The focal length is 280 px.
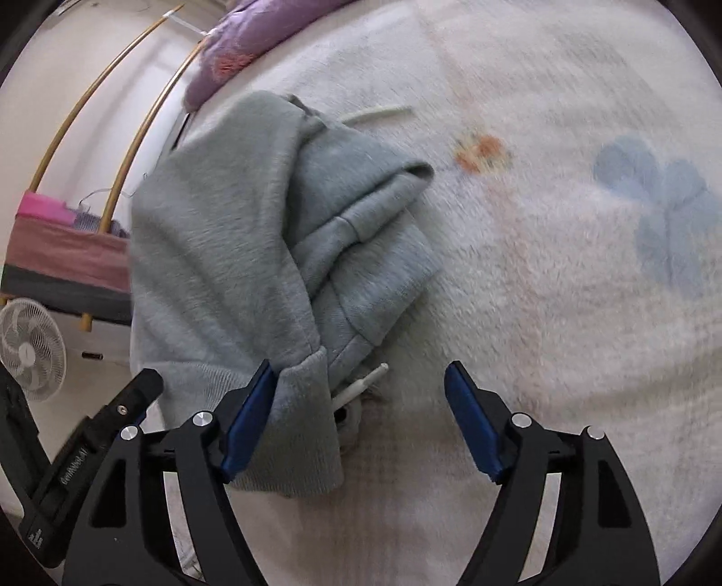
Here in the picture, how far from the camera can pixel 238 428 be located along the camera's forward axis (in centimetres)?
7.2

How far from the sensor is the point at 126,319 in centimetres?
75.9

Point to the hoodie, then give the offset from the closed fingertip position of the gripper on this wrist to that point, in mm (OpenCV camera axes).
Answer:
(226, 235), offset (-70, -66, -2)

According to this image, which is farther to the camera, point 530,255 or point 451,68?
point 451,68

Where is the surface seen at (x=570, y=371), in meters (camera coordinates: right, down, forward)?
(0.089, 0.034, 0.091)

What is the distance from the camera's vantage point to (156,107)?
35.89 inches

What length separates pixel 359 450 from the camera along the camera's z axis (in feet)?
0.46

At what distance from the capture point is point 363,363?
0.476ft

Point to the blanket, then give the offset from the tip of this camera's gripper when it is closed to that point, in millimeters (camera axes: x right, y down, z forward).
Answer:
(542, 271), offset (80, -46, -23)

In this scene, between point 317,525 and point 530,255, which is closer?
point 530,255

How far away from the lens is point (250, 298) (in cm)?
11.9

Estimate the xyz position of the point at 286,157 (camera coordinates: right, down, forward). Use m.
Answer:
(-0.038, -0.069, 0.125)

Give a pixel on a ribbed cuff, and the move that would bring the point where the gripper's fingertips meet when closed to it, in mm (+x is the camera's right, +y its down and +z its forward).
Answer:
(307, 424), offset (-24, 19, -22)

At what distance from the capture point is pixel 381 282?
0.12 m

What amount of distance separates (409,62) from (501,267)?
19.3 centimetres

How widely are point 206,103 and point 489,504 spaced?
0.78 metres

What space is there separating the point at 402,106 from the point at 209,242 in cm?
15.7

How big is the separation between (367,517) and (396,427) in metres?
0.07

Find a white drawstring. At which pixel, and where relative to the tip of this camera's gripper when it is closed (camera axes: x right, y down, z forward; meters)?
[361, 386], offset (-0.001, 0.007, -0.005)

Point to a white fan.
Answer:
[32,347]

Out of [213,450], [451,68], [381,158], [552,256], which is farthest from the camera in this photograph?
[451,68]

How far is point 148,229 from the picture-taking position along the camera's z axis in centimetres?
15.0
